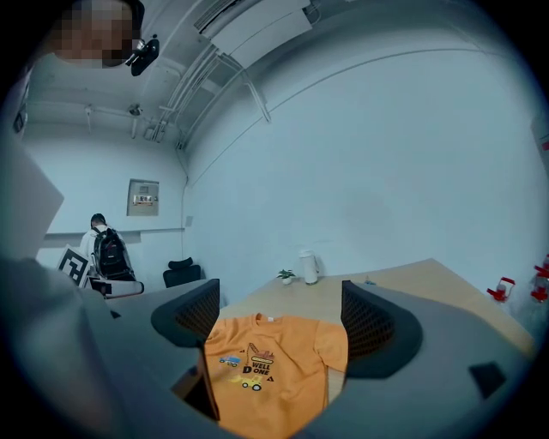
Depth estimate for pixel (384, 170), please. around 54.3 centimeters
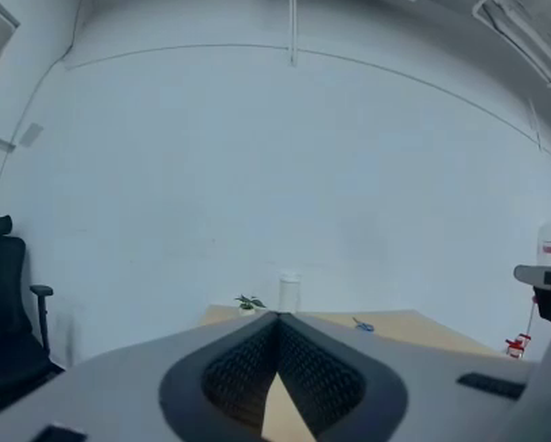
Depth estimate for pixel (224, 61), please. around 92.3 centimeters
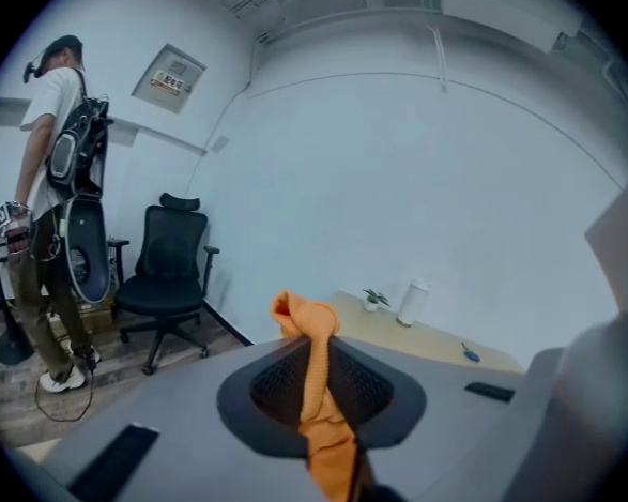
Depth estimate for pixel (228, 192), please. around 119.7 centimeters
